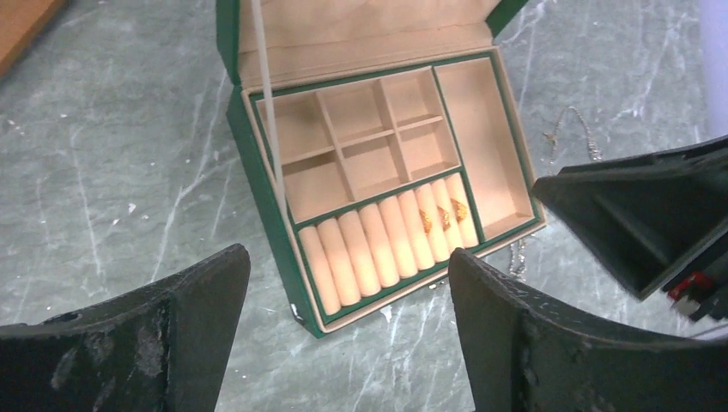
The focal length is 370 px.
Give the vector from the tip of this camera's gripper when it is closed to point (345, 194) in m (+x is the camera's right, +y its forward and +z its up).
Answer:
(-0.007, 0.123, 0.028)

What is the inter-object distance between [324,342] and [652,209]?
240 mm

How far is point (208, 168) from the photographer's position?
0.903 ft

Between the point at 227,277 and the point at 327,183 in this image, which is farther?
the point at 327,183

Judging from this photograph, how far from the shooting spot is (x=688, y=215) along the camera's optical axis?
6.41 inches

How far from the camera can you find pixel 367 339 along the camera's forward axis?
1.048 feet

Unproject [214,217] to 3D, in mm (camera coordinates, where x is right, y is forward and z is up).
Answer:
(-111, 275, -7)

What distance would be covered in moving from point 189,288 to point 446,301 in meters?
0.296

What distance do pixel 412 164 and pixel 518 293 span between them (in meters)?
0.214

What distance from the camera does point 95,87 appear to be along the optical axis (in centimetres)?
24.8

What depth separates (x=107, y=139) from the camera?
250 millimetres

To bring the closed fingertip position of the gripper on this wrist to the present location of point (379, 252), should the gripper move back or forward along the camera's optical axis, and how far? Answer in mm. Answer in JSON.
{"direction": "forward", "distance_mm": 119}

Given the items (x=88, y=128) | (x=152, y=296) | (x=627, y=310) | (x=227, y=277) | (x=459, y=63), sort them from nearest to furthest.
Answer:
(x=152, y=296)
(x=227, y=277)
(x=88, y=128)
(x=459, y=63)
(x=627, y=310)

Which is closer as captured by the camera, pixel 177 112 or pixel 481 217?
pixel 177 112

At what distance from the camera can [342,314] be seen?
0.820ft

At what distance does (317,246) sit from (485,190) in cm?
16.9

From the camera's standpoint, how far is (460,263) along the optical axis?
0.130 m

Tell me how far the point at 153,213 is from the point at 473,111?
0.272m

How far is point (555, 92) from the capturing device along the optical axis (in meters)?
0.439

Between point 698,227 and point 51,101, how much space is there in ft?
1.202

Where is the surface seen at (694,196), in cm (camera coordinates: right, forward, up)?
(14.4, 15.9, 0.5)

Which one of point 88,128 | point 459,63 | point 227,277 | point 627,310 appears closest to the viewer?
point 227,277

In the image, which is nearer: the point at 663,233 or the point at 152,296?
the point at 152,296

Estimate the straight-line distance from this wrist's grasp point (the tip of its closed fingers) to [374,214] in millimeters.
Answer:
120

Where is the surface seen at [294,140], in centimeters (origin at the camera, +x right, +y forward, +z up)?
(-4.7, 25.7, 4.7)

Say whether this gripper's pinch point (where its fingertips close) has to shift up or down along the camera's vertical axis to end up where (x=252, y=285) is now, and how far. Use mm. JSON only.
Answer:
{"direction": "down", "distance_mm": 42}

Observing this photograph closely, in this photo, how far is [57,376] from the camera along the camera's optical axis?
2.20 inches
